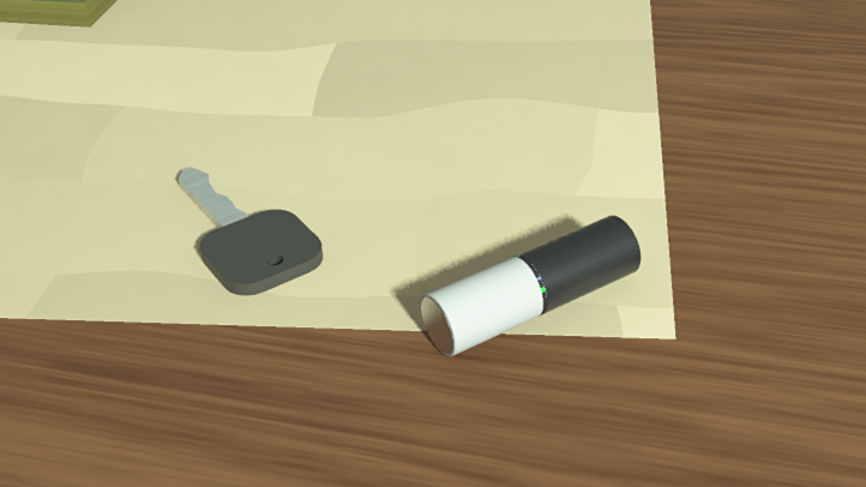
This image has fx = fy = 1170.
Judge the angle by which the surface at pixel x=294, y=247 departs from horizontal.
~0°
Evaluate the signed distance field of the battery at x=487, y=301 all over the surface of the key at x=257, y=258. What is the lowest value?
~1.4 inches
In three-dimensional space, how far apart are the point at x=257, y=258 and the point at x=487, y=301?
~2.4 inches
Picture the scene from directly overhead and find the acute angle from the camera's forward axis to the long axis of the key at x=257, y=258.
~31°
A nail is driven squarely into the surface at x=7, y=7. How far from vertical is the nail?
~90°
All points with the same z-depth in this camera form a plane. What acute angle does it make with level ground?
~53°
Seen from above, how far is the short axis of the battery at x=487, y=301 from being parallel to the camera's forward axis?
~31°
